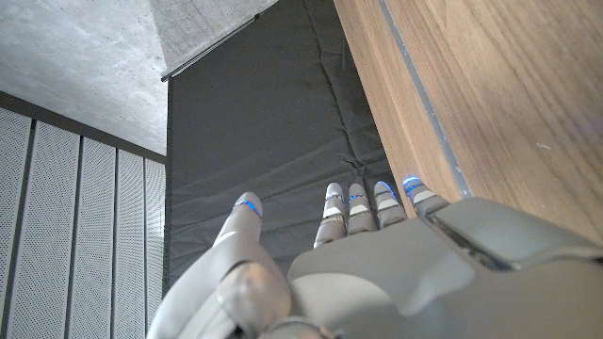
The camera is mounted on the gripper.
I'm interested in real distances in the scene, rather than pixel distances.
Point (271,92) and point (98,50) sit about eighty-three centimetres from each other.
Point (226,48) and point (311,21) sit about forty-two centimetres from each other.
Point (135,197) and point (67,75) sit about seventy-six centimetres from each other.
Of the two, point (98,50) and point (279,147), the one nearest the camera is point (279,147).
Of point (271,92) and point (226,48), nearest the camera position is point (271,92).
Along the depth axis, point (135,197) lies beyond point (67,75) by fifty centimetres.
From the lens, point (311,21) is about seventy-nine centimetres away.
